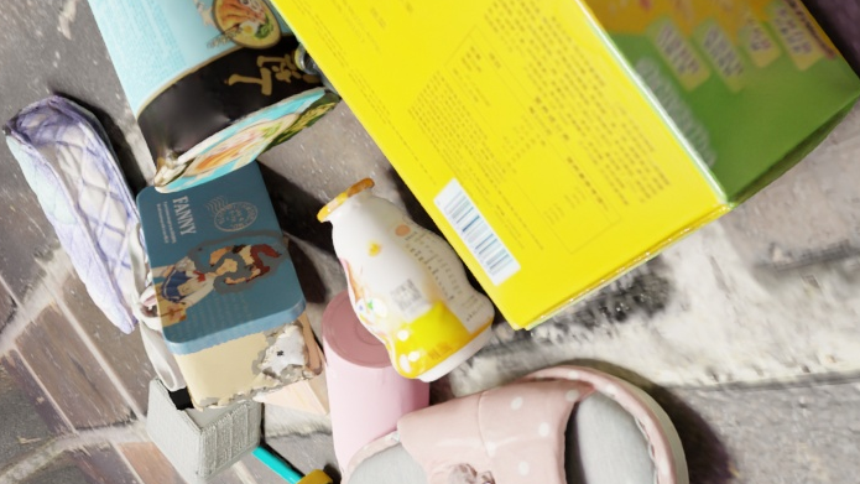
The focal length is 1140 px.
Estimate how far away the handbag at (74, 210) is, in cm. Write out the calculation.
Opposite edges: (19, 112), (135, 329)
Actual size across the line of sight ≈ 21.8 cm
Apparent size = √((135 − 19)² + (329 − 112)²) = 246 px
Depth = focal length × actual size ÷ apparent size = 1140 × 21.8 ÷ 246 = 101.0 cm
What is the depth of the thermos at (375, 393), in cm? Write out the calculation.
Opposite edges: (333, 297), (423, 408)
Actual size across the line of sight ≈ 9.5 cm
Apparent size = √((423 − 333)² + (408 − 297)²) = 143 px
Depth = focal length × actual size ÷ apparent size = 1140 × 9.5 ÷ 143 = 75.7 cm
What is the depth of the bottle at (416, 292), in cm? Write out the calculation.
Opposite edges: (339, 193), (465, 361)
Actual size across the line of sight ≈ 11.2 cm
Apparent size = √((465 − 339)² + (361 − 193)²) = 210 px
Depth = focal length × actual size ÷ apparent size = 1140 × 11.2 ÷ 210 = 60.8 cm
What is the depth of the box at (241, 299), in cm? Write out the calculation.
Opposite edges: (194, 186), (259, 393)
Actual size across the line of sight ≈ 13.7 cm
Apparent size = √((259 − 194)² + (393 − 186)²) = 217 px
Depth = focal length × actual size ÷ apparent size = 1140 × 13.7 ÷ 217 = 72.0 cm
